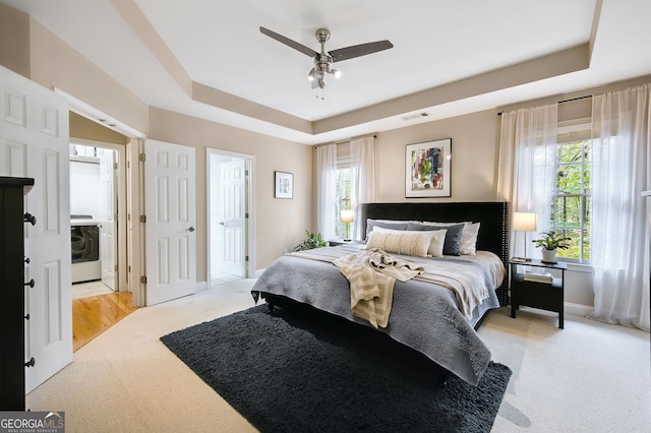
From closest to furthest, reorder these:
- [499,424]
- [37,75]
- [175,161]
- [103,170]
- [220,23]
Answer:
[499,424]
[37,75]
[220,23]
[175,161]
[103,170]

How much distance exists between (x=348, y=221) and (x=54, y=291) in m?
3.75

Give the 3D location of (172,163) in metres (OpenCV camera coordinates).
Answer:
(-2.03, -0.71, 3.71)

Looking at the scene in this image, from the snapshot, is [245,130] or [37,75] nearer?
[37,75]

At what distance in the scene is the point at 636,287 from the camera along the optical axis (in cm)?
286

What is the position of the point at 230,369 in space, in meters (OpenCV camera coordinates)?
(-0.72, 1.16, 2.12)

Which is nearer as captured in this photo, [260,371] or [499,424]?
[499,424]

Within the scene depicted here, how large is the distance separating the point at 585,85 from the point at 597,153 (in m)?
0.76

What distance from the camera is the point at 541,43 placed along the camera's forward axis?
8.73ft

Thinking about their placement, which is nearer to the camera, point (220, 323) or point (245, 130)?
point (220, 323)

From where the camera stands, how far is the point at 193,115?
13.2 ft

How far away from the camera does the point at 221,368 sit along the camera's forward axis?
2139mm

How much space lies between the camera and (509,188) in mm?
3590

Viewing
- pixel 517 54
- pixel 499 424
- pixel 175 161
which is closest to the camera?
pixel 499 424

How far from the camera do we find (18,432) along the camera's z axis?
1.19 m

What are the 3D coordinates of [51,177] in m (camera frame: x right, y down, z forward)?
(-1.98, -0.28, 2.02)

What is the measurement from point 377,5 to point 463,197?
280 cm

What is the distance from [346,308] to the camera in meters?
2.40

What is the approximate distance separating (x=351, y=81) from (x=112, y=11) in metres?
2.40

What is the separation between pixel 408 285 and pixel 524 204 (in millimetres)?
2375

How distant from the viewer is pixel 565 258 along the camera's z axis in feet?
11.1

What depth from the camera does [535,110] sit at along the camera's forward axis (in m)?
3.40

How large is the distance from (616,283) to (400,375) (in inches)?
107
